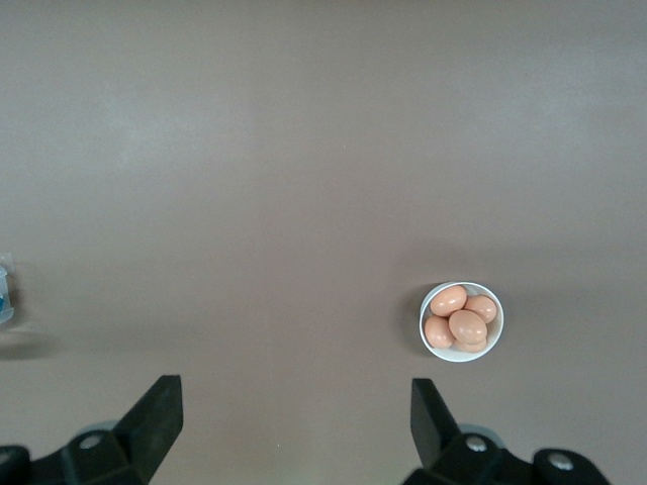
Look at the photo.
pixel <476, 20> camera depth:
0.515 m
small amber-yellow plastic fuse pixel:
not found
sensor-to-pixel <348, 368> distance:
0.603 m
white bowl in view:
YES
